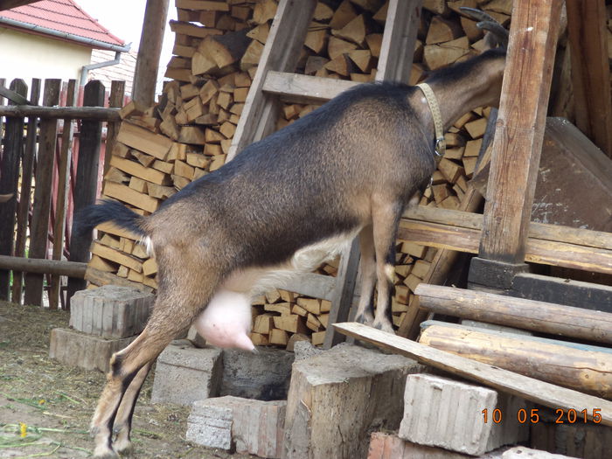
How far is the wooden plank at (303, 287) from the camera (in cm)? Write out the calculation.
Opposite edges: (278, 285), (333, 297)
Actual size ≈ 36.4 cm
Size in pixels = √((333 − 278)² + (297 − 285)²) = 56 px
Focal length ≈ 760 px
Distance from the camera = focal length × actual size / size in pixels = 760 × 36.4 / 56 = 494.0 cm
